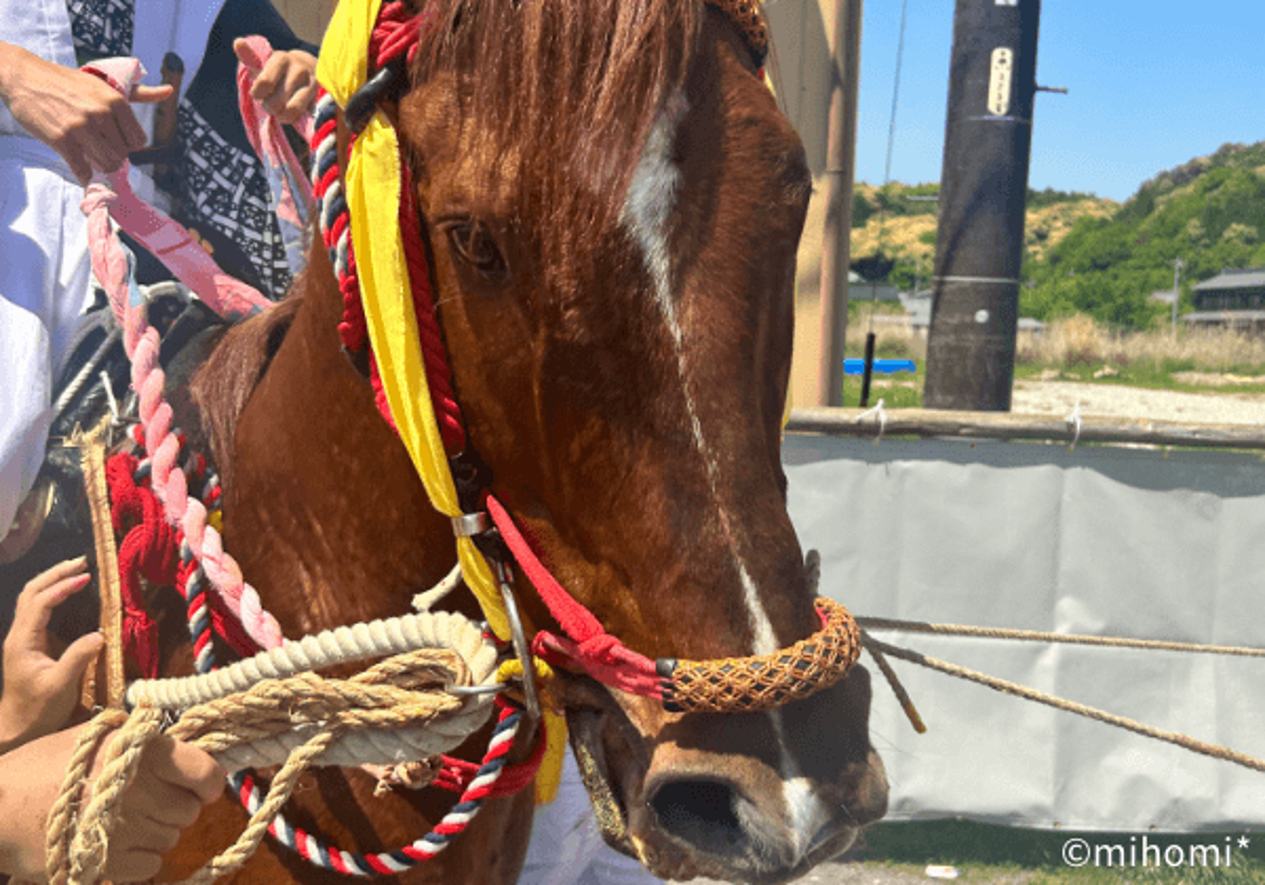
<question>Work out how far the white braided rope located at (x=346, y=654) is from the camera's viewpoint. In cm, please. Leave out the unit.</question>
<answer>87.0</answer>
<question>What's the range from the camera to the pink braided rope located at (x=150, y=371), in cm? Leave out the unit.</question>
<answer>99.2</answer>
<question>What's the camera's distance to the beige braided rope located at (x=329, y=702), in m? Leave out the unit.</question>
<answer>0.846</answer>
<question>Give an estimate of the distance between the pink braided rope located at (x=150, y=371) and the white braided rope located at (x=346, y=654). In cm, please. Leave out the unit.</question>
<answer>27.2</answer>
